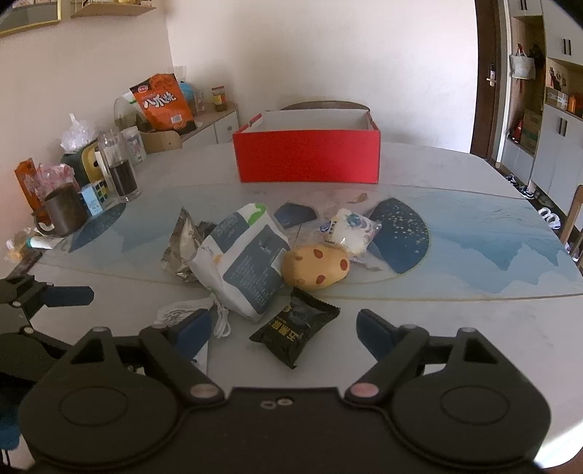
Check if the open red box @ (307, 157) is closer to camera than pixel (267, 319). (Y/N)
N.
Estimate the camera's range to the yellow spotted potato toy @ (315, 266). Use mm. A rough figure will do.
274
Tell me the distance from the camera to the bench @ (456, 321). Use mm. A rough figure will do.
245
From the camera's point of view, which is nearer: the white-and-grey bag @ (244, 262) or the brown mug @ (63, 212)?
white-and-grey bag
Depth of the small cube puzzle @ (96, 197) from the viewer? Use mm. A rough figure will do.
514
